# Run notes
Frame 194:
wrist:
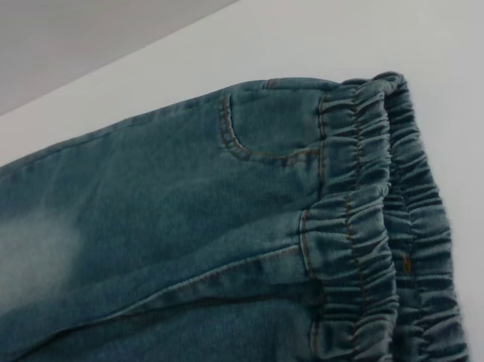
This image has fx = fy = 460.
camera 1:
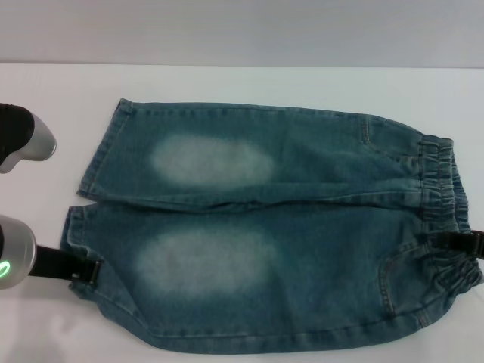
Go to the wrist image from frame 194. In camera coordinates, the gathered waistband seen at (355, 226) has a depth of 24.8 cm.
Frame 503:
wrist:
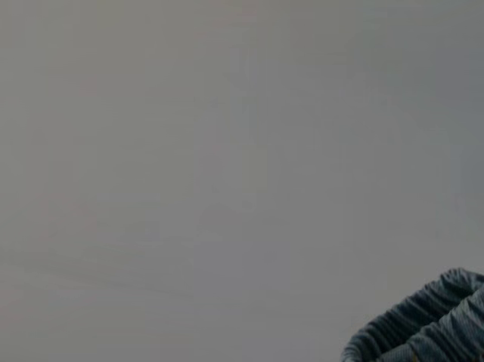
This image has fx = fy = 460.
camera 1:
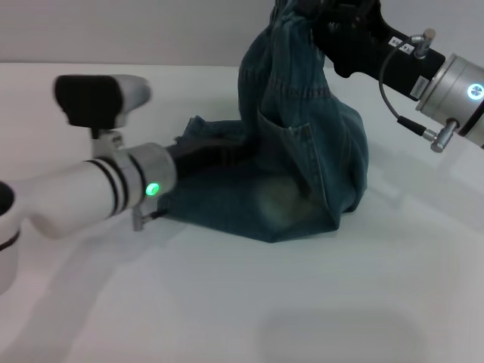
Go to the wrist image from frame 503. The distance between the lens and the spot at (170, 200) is 41.7 cm.
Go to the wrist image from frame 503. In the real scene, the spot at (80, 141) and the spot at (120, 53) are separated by 9.5 cm, point to point.
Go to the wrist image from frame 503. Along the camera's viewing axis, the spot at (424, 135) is 33.8 cm out.
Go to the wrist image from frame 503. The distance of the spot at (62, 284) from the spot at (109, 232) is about 11.4 cm.
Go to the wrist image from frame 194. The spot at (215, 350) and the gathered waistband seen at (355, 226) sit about 10.4 cm from each other.
